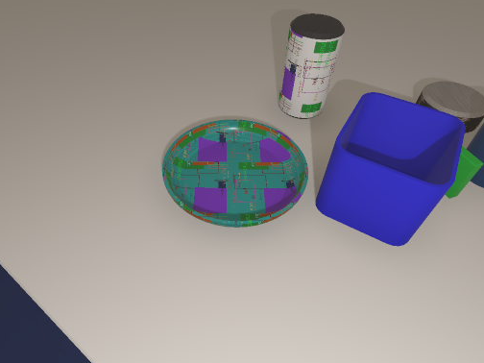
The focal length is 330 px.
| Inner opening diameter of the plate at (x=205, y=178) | 158 millimeters |
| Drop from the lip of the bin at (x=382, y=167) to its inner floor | 86 millimeters |
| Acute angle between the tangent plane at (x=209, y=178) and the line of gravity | 90° |
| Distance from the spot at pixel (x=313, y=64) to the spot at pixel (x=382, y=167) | 183 millimeters |
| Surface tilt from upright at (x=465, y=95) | 90° |
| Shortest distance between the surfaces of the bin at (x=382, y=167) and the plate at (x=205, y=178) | 14 millimeters |
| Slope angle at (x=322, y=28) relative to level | 0° |
